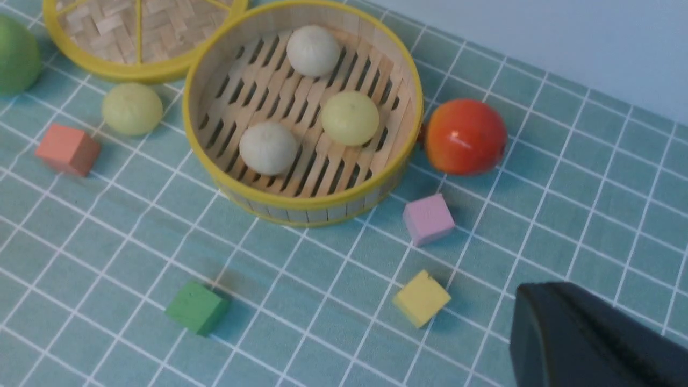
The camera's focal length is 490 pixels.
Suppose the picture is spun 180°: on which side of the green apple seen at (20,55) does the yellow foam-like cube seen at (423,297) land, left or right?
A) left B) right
A
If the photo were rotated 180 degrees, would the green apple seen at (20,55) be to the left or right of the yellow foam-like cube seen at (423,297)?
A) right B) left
A
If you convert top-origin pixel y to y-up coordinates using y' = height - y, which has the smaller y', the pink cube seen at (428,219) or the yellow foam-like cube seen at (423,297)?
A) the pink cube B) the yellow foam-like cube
B
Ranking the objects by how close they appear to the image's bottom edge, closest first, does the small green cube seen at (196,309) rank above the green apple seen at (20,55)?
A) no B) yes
B
